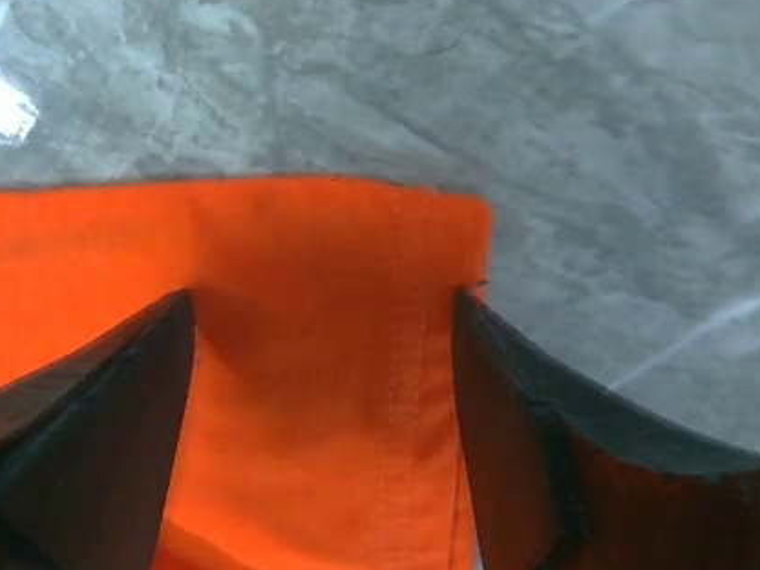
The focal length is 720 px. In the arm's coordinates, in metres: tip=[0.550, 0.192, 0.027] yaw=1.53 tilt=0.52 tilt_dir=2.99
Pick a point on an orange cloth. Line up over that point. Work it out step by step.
Orange cloth: pixel (316, 541)
Spot straight below the gripper: (319, 292)
Offset right in the image ≈ -0.001 m
Offset up in the image ≈ -0.071 m
Image right, in the arm's axes = (cos(yaw), sin(yaw)) = (cos(1.53), sin(1.53)) = (0.041, 0.999)
Image up, in the arm's axes = (-sin(yaw), cos(yaw)) = (-0.999, 0.041)
Move = offset right · image right + offset up · image up = -0.001 · (0.041, 0.999) + (-0.071) · (-0.999, 0.041) = (0.071, -0.004) m
Goal = tip + move = (0.550, 0.192) + (0.071, -0.004) = (0.621, 0.188) m
Length of the move = √(0.071² + (-0.004)²) = 0.071 m
Already lined up (within 0.02 m)? 0.071 ≥ 0.02, so no
